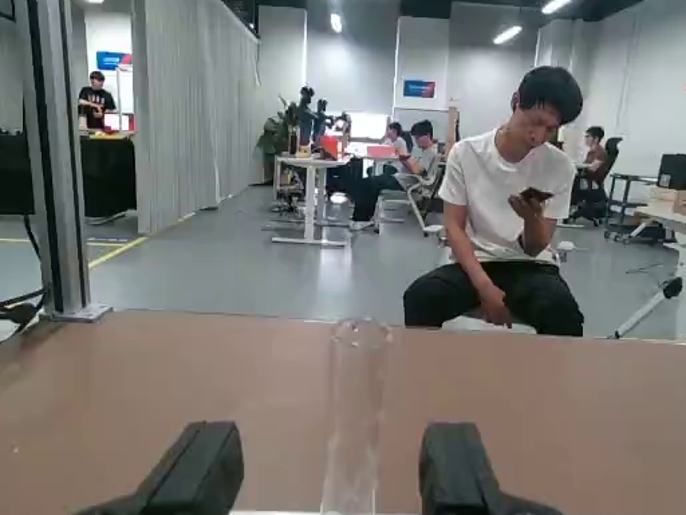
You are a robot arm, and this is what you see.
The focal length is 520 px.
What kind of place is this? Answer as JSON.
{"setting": "indoor office or lab workspace"}
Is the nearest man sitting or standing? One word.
Sitting
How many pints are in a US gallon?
8 pints
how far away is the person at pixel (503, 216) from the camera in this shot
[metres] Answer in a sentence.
Along the camera's viewing axis, the person at pixel (503, 216) is 1.63 m out.
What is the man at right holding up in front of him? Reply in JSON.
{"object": "phone"}
